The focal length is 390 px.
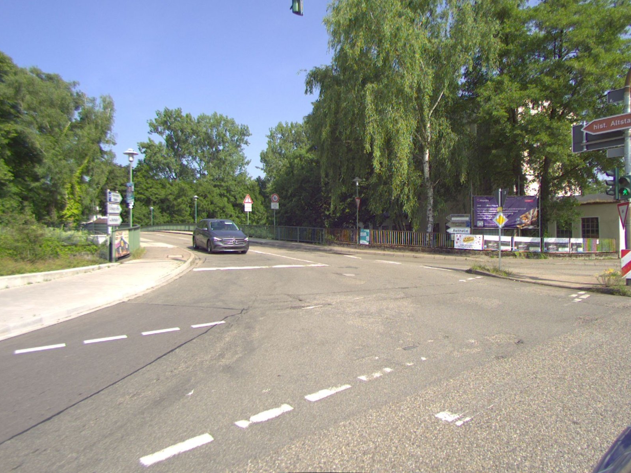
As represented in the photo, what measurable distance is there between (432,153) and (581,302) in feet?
44.6

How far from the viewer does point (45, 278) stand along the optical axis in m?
9.23

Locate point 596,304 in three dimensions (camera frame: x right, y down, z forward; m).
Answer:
(6.01, 1.39, 8.21)

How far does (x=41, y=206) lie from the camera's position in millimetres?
45804

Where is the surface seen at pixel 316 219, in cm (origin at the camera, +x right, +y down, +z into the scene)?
(10, -134, 3216)

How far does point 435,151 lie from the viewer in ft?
71.8

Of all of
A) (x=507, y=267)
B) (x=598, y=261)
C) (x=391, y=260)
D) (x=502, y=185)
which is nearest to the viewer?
(x=507, y=267)

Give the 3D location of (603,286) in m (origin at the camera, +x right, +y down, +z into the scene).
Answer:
(7.56, 1.25, 10.06)

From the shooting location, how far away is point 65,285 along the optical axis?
856 cm

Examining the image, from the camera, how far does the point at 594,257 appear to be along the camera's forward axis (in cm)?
2109

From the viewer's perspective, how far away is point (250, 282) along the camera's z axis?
33.2 feet

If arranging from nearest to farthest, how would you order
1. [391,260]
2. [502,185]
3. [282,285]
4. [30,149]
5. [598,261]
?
1. [282,285]
2. [391,260]
3. [598,261]
4. [502,185]
5. [30,149]

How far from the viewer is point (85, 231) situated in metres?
26.2

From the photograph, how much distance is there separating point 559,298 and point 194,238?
16416mm

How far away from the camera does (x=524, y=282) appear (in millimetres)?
11021

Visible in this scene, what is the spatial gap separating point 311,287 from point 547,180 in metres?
18.9

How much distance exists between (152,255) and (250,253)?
4.56m

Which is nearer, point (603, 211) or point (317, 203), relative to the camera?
point (603, 211)

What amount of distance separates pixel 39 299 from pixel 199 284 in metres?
3.20

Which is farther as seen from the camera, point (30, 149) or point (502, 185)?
point (30, 149)

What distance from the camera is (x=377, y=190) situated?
23.5 meters

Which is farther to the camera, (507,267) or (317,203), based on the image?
(317,203)

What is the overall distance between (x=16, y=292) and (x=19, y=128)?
33.9 m
